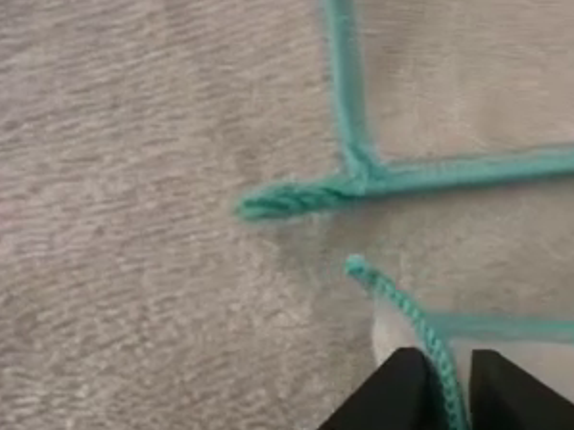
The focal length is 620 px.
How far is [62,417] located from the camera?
0.143 meters

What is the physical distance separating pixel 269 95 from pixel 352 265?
0.142 ft

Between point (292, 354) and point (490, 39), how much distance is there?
0.087m

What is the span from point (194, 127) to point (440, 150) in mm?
56

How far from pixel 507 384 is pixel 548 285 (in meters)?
0.065

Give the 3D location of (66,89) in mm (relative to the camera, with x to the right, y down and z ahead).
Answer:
(-48, -27, 151)

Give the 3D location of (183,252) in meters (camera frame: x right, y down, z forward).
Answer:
(-0.023, 0.009, 0.148)

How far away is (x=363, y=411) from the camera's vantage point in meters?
0.075

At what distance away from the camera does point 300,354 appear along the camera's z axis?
14.1cm

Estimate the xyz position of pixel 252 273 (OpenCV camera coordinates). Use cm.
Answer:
(-0.7, 1.4, 14.5)

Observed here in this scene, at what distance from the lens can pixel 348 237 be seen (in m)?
0.145

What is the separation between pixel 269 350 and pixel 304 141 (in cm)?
4.9

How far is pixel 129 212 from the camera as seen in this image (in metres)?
0.148

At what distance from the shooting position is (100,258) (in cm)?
14.8

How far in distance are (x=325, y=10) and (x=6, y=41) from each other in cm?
7.1

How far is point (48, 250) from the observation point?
5.74 inches

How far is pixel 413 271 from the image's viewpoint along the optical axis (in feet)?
0.464

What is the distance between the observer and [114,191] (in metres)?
0.148
